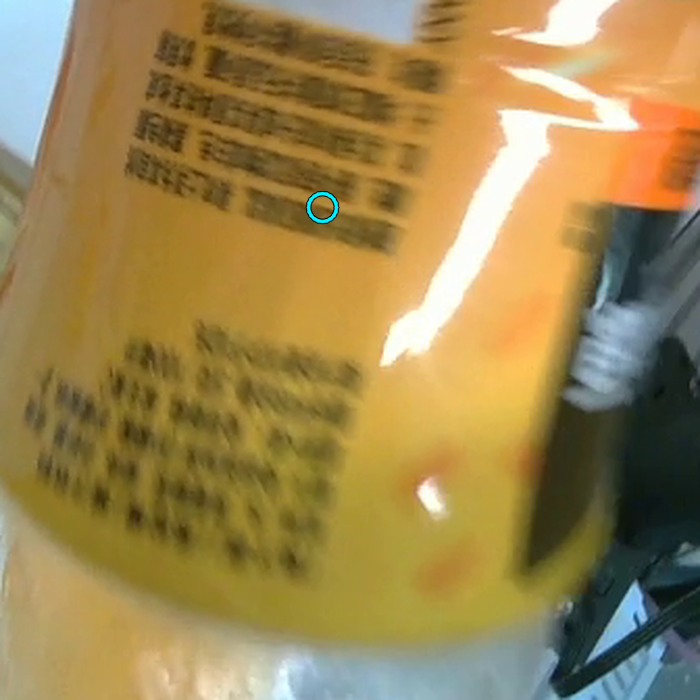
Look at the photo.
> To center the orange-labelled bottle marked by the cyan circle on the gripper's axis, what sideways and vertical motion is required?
left 0.4 cm; up 4.9 cm
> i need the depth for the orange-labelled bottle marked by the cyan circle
5.7 cm
